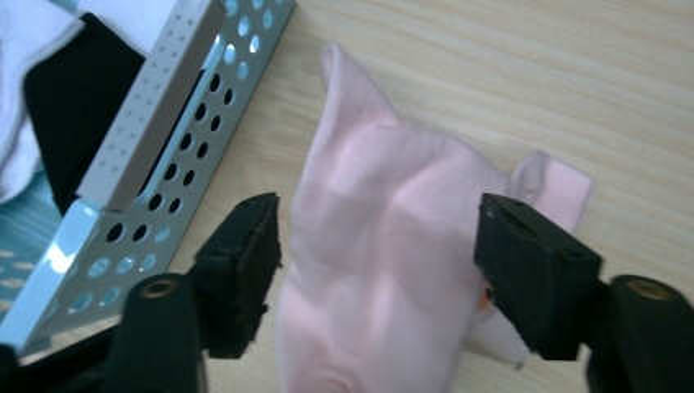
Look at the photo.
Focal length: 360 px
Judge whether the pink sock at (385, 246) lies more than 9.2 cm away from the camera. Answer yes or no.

yes

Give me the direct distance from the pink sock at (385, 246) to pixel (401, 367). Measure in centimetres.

5.4 cm

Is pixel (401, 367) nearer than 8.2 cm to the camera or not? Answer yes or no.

no

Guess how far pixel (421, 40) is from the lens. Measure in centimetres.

19.3 cm

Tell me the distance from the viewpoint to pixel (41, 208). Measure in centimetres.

20.3 cm

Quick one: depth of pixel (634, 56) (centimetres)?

17.9 cm

